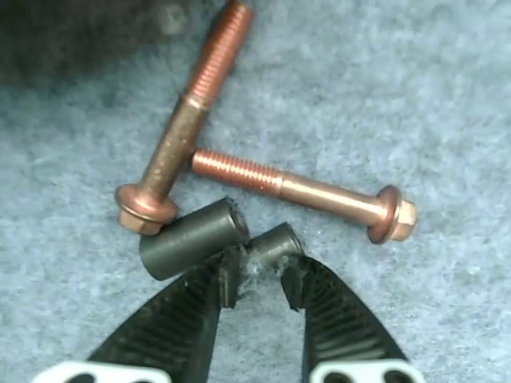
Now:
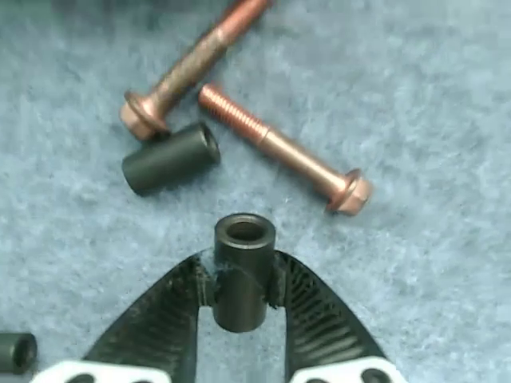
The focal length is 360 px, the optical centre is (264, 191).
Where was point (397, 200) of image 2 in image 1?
[443, 202]
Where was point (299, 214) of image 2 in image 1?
[337, 241]
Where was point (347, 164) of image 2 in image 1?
[378, 181]
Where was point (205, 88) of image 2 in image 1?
[197, 154]
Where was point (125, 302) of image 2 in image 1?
hidden
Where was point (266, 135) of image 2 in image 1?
[282, 184]
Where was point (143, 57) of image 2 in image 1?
[114, 141]
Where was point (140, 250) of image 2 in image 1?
hidden
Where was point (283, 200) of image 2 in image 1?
[316, 233]
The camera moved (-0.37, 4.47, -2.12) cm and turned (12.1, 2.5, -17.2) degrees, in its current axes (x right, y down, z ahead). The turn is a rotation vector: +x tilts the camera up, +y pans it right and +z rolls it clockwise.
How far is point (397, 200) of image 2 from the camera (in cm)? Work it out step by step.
Same point in image 1: (443, 202)
Lens distortion: small
With the camera's turn undone = (443, 202) rotated by (-12.1, -2.5, 17.2) degrees = (408, 330)
Disparity in y = 330 - 200 = 130 px
Pixels from centre = 330 - 191 = 139 px
Depth = (focal length * move down - pixels from centre * move ahead) / disparity = (360 * 4.47 - 139 * (-2.12)) / 130 = (1609.2 - (-294.68)) / 130 = 1903.88 / 130 = 14.6 cm
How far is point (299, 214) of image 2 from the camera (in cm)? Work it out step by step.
Same point in image 1: (337, 241)
Lens distortion: small
With the camera's turn undone = (337, 241) rotated by (-12.1, -2.5, 17.2) degrees = (294, 339)
Disparity in y = 339 - 214 = 125 px
Pixels from centre = 339 - 191 = 148 px
Depth = (focal length * move down - pixels from centre * move ahead) / disparity = (360 * 4.47 - 148 * (-2.12)) / 125 = (1609.2 - (-313.76)) / 125 = 1922.96 / 125 = 15.4 cm
